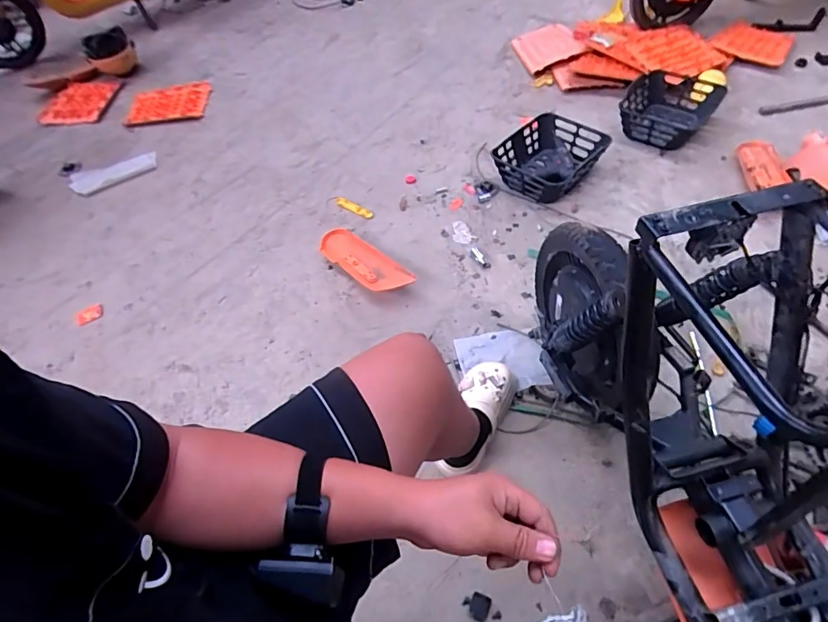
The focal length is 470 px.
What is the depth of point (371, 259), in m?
1.32
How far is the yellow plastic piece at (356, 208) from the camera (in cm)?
154.0
